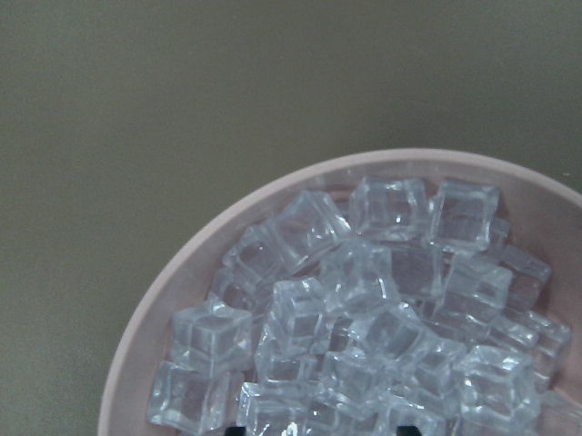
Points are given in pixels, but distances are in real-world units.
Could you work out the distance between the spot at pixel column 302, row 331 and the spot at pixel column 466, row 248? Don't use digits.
Seventy-one millimetres

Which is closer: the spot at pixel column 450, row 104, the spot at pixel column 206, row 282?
The spot at pixel column 206, row 282

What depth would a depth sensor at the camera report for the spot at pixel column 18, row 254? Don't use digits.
Two hundred thirty-three millimetres

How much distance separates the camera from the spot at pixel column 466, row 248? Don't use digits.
One hundred sixty-two millimetres

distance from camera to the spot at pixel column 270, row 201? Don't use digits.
One hundred forty-nine millimetres

